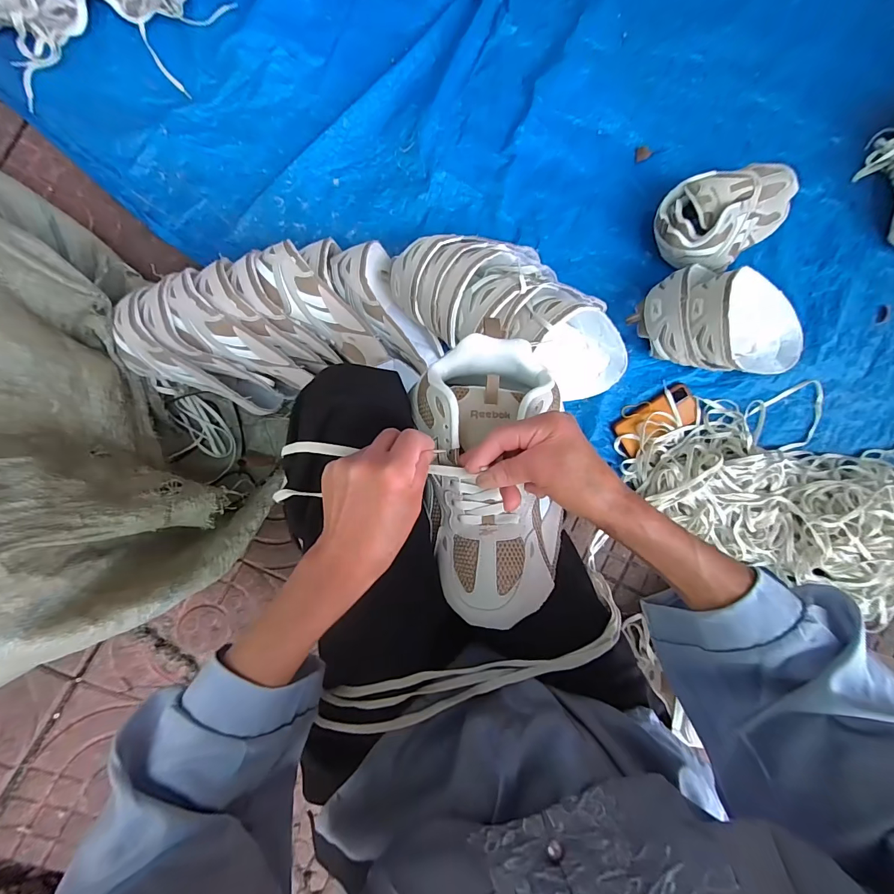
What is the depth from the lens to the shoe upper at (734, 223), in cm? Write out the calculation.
Edges: (653, 218), (796, 193)
Actual span across the line of sight ≈ 25.9 cm
Span in the image = √((796 − 653)² + (218 − 193)²) = 145 px
Focal length ≈ 410 px
Distance = focal length × actual span / span in the image = 410 × 25.9 / 145 = 73.2 cm
